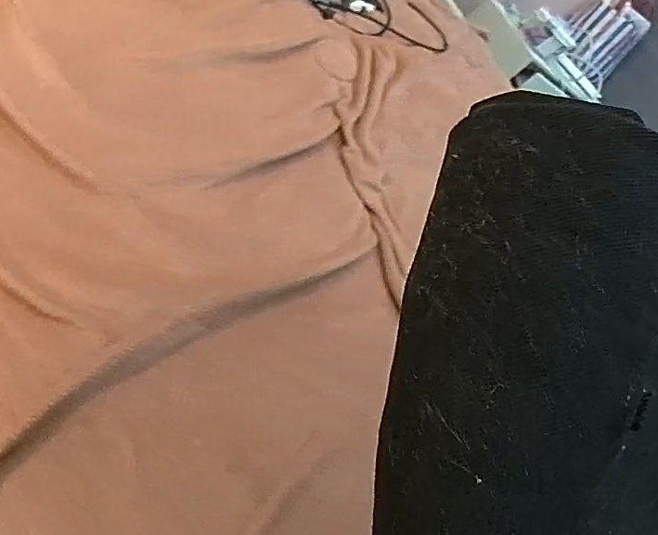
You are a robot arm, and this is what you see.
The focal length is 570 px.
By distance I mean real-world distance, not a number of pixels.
**Question:** Measure how far the spot at pixel (223, 502) and the spot at pixel (170, 336) are from each other. Answer in a sentence.
**Answer:** The spot at pixel (170, 336) lies at a distance from the spot at pixel (223, 502) of about 8.4cm.

**Question:** nearer the camera? the spot at pixel (223, 502) or the spot at pixel (36, 469)
Answer in a sentence.
**Answer:** When the spot at pixel (223, 502) and the spot at pixel (36, 469) are compared by distance to the camera, the closer is the spot at pixel (36, 469).

**Question:** What's the camera's distance to the spot at pixel (208, 332)? Tell me briefly.
**Answer:** The spot at pixel (208, 332) sits 29.7cm from the camera.

**Question:** From where this photo was taken, how far away is the spot at pixel (116, 73)? Answer in a sentence.
**Answer:** Along the camera's viewing axis, the spot at pixel (116, 73) is 37.7cm out.

**Question:** Give me the range from the camera to the spot at pixel (170, 336). Answer in a sentence.
**Answer:** Judging by eye, the spot at pixel (170, 336) is 27.9cm from the camera.

**Question:** Does the spot at pixel (103, 233) sit beyond the 60cm mark from the camera?
**Answer:** No

